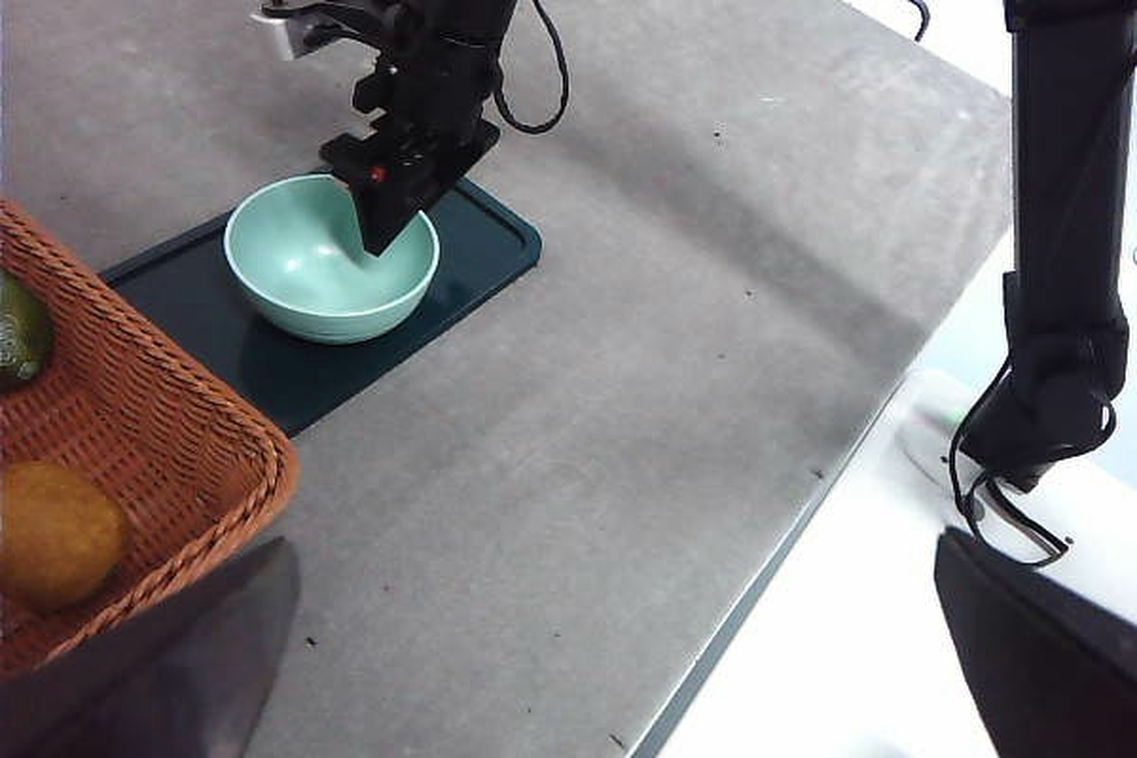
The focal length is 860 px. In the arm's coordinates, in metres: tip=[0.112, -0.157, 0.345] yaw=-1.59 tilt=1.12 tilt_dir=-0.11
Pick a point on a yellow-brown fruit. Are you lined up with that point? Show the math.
Yellow-brown fruit: at (59, 533)
Going straight down, the gripper lands: below the picture
Gap right in the picture ≈ -0.203 m
Gap up in the picture ≈ 0.138 m
Picture right, in the arm's axes = (cos(yaw), sin(yaw)) = (cos(-1.59), sin(-1.59)) = (-0.019, -1.000)
Picture up, in the arm's axes = (-sin(yaw), cos(yaw)) = (1.000, -0.019)
Move = gap right × picture right + gap up × picture up = -0.203 × (-0.019, -1.000) + 0.138 × (1.000, -0.019) = (0.142, 0.200) m
Target = tip + move = (0.112, -0.157) + (0.142, 0.200) = (0.254, 0.043) m
Distance to move = √(0.142² + 0.200²) = 0.245 m
Lined up (within 0.02 m)? 0.245 ≥ 0.02, so no
